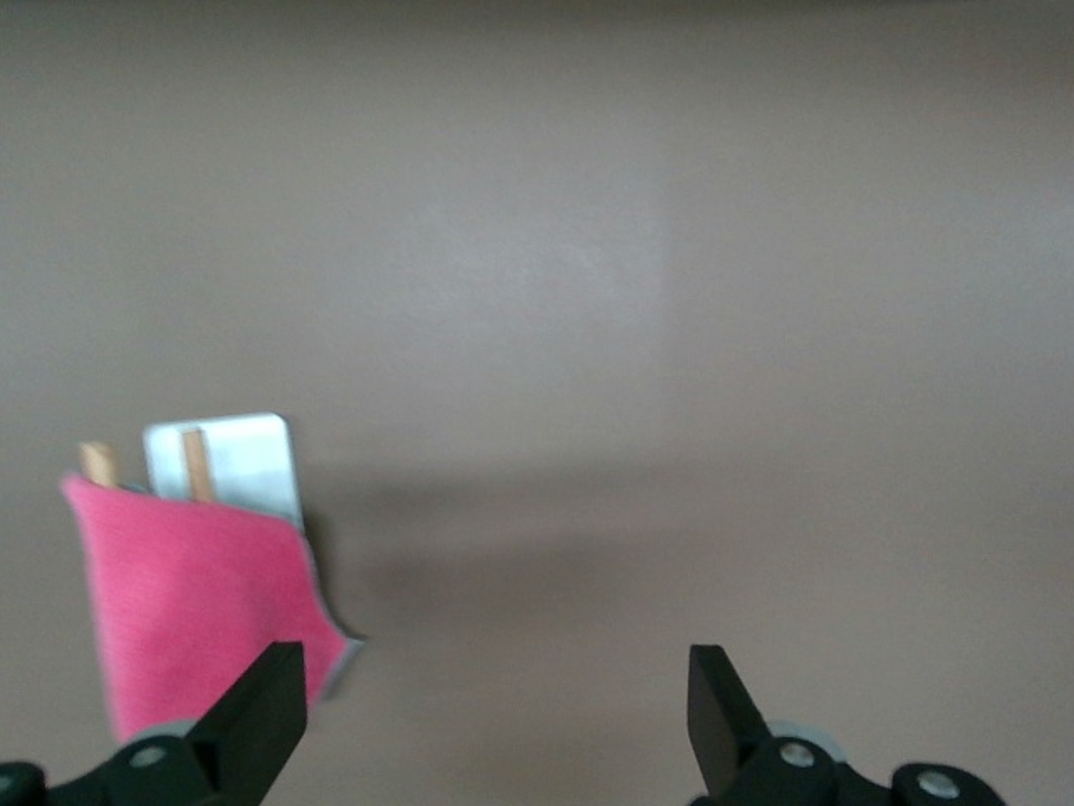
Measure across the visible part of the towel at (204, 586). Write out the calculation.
True size ~ 14.6 cm
Edges: (94, 609), (312, 564)
Size in the image = sqrt((312 - 94)**2 + (609 - 564)**2) = 223 px
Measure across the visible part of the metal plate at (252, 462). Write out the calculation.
True size ~ 11.3 cm
Edges: (151, 484), (294, 470)
Size in the image = sqrt((294 - 151)**2 + (484 - 470)**2) = 144 px
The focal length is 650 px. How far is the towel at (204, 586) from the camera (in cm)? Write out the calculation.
Depth = focal length * true size / size in the image = 650 * 14.6 / 223 = 42.6 cm
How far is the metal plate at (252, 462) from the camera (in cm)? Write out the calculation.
Depth = focal length * true size / size in the image = 650 * 11.3 / 144 = 51.0 cm
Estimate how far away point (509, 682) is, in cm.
54.0
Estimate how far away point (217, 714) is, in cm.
11.6
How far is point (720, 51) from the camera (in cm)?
50.8
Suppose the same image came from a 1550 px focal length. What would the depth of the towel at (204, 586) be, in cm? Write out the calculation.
Depth = focal length * true size / size in the image = 1550 * 14.6 / 223 = 101.5 cm
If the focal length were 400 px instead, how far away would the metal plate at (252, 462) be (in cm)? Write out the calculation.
Depth = focal length * true size / size in the image = 400 * 11.3 / 144 = 31.4 cm
